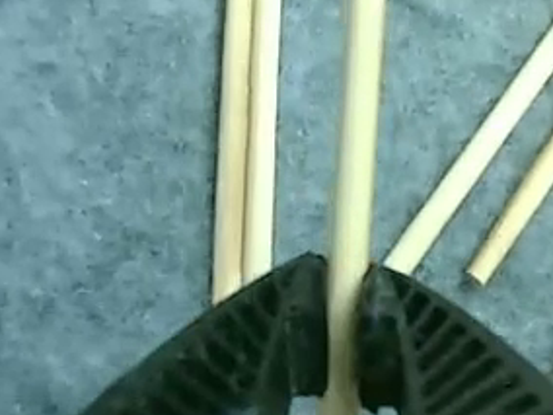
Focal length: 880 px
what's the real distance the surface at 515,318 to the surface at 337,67 6.2 cm
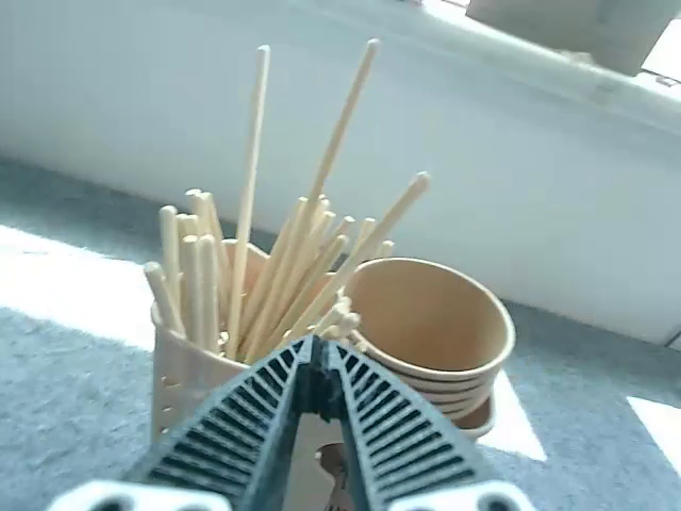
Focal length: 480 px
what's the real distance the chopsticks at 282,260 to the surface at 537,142 34.6 cm
